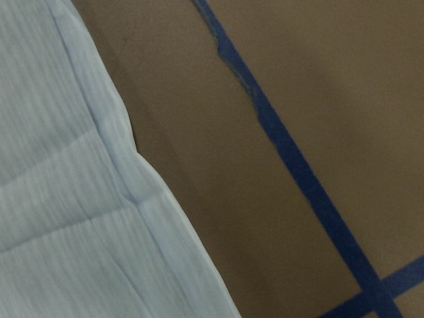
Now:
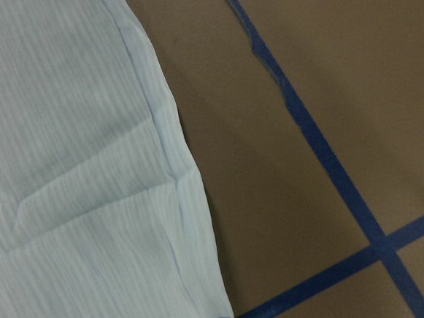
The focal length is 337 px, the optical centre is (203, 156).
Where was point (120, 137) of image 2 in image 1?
[53, 154]
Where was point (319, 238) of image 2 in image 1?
[299, 283]
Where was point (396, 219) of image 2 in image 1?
[392, 259]
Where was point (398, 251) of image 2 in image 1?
[395, 300]
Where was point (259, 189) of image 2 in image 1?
[226, 222]
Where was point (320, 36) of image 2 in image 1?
[300, 36]
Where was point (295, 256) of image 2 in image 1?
[269, 306]
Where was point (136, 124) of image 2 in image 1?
[75, 136]
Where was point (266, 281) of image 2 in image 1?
out of view
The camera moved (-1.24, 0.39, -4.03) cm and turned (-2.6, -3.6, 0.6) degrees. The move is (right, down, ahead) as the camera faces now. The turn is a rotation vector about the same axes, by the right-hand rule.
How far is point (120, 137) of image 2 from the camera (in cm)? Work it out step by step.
Match in image 1: (53, 154)
Lens distortion: small
Corrected for the turn = (53, 154) rotated by (2.6, 3.6, -0.6) degrees = (77, 140)
Disparity in x = 77 - 120 = -43 px
Pixels from centre = 77 - 203 = -126 px
Depth = (focal length · move right - pixels from centre · move ahead) / disparity = (337 · (-1.24) - (-126) · (-4.03)) / (-43) = (-417.88 - 507.78) / (-43) = -925.66 / (-43) = 21.5 cm
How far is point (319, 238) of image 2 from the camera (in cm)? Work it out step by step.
Match in image 1: (299, 283)
Lens distortion: small
Corrected for the turn = (299, 283) rotated by (2.6, 3.6, -0.6) degrees = (322, 267)
Disparity in y = 267 - 238 = 29 px
Pixels from centre = 267 - 156 = 111 px
Depth = (focal length · move down - pixels from centre · move ahead) / disparity = (337 · 0.39 - 111 · (-4.03)) / 29 = (131.43 - (-447.33)) / 29 = 578.76 / 29 = 20.0 cm
